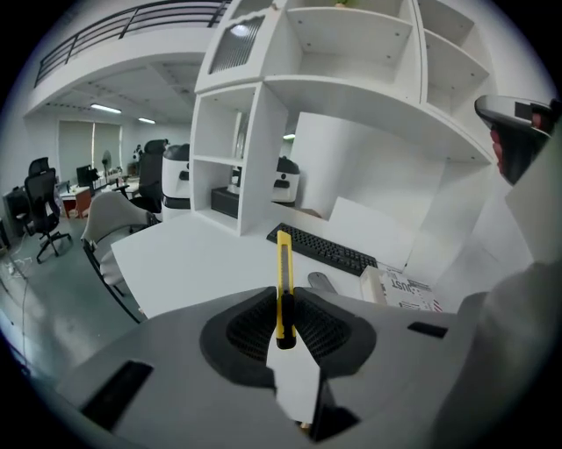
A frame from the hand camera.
which one is more distant the slim yellow utility knife at [284, 279] or the spot at pixel [182, 269]
the spot at pixel [182, 269]

which one is more distant the spot at pixel [254, 268] or the spot at pixel [171, 134]
the spot at pixel [171, 134]

which one is more distant the spot at pixel [279, 312] or the spot at pixel [236, 312]
the spot at pixel [279, 312]

Please report the distance between the lens and the spot at pixel [282, 103]. Round it.
approximately 0.39 metres

